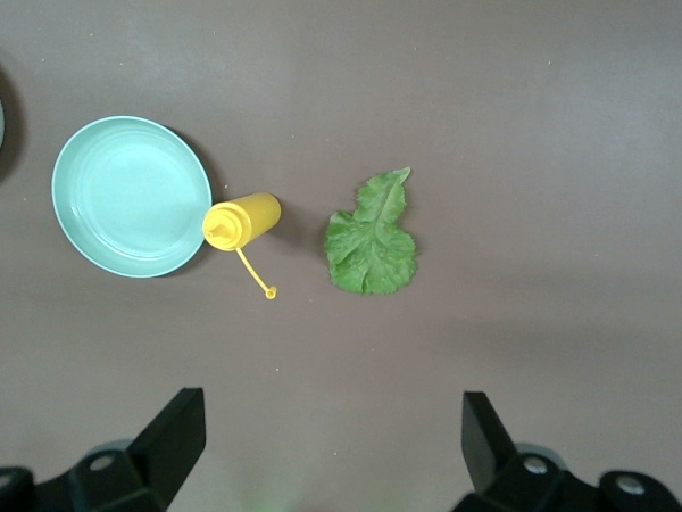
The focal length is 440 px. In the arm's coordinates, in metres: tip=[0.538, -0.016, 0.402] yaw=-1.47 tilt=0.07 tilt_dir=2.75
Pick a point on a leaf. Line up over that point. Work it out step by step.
Leaf: pixel (369, 250)
Spot straight below the gripper: (364, 233)
Error right in the image ≈ 0.006 m
Error up in the image ≈ -0.024 m
Image right, in the arm's axes = (cos(yaw), sin(yaw)) = (cos(-1.47), sin(-1.47)) = (0.101, -0.995)
Image up, in the arm's axes = (-sin(yaw), cos(yaw)) = (0.995, 0.101)
Move = error right × image right + error up × image up = 0.006 × (0.101, -0.995) + (-0.024) × (0.995, 0.101) = (-0.023, -0.008) m
Goal = tip + move = (0.538, -0.016) + (-0.023, -0.008) = (0.515, -0.024) m
Distance to move = √((-0.023)² + (-0.008)²) = 0.024 m
Lined up to begin with (within 0.02 m)? 0.024 ≥ 0.02, so no
